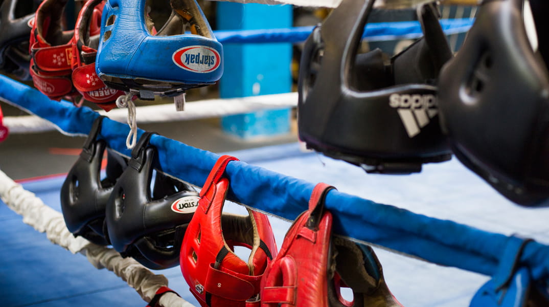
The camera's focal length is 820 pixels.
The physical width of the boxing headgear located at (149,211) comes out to 17 cm.
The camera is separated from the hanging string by 155 cm.
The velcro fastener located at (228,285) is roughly 4 cm across.
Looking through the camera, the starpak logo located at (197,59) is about 137 cm away.
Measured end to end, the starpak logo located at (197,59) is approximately 8 cm.
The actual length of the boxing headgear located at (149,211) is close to 25 cm.
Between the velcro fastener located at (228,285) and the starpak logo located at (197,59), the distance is 38 cm.
